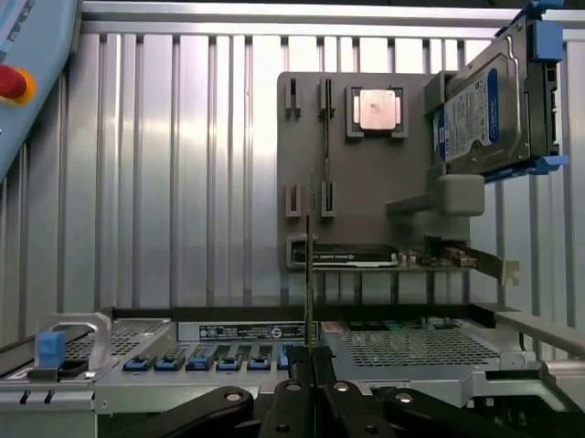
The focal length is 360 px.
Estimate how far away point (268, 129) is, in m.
0.391
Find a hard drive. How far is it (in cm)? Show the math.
Position in the image: (494, 127)
Opposite edges: (495, 174), (499, 35)
Size in the image = sqrt((499 - 495)^2 + (174 - 35)^2) = 139 px
Real size: about 10.6 cm
Distance from the camera = focal length * real size / size in the image = 360 * 10.6 / 139 = 27.5 cm
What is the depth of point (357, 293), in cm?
39.1
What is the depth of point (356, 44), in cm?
40.4
